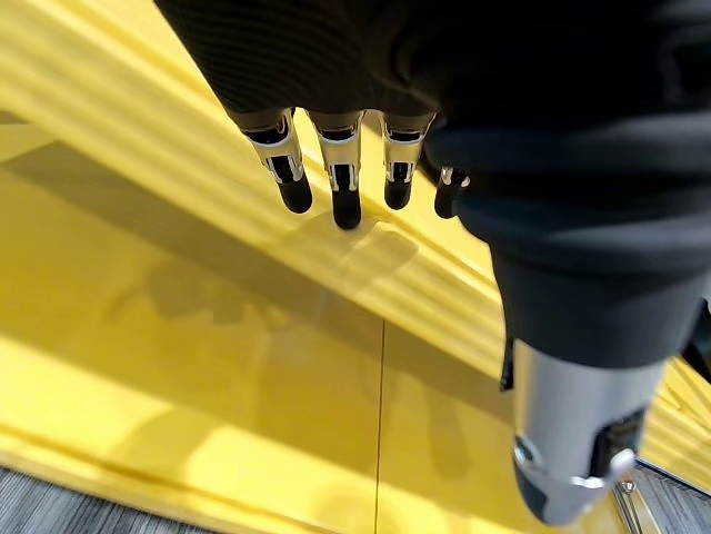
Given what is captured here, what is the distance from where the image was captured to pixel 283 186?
0.153 metres

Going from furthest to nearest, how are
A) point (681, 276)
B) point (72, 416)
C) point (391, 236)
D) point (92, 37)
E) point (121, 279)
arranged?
point (121, 279) → point (72, 416) → point (391, 236) → point (92, 37) → point (681, 276)

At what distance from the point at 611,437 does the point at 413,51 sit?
78mm

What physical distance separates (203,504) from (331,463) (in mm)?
146

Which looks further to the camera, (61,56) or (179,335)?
(179,335)

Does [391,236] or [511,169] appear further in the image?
[391,236]

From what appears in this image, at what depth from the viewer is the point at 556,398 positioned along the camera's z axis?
0.221 ft

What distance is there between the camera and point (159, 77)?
141mm

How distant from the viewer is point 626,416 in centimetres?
6.5

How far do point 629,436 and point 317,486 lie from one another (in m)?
0.400

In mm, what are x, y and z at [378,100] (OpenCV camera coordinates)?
(4, -46, 86)

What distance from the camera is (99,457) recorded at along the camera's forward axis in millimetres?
311

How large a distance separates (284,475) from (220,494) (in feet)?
0.224

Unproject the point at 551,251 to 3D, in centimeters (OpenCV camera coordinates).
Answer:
(2.9, -0.5, 5.3)

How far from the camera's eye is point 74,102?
0.460 ft

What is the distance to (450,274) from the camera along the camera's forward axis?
20.1 cm

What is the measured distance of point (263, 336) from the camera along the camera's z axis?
45.9cm

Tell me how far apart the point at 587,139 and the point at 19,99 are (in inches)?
7.74

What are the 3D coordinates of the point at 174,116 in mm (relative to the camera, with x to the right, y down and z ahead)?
(-80, -72, 148)

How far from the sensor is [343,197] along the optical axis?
0.168m

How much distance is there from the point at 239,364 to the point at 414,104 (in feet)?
1.304

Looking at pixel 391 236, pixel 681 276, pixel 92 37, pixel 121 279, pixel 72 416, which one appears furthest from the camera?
pixel 121 279

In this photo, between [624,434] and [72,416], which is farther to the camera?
[72,416]
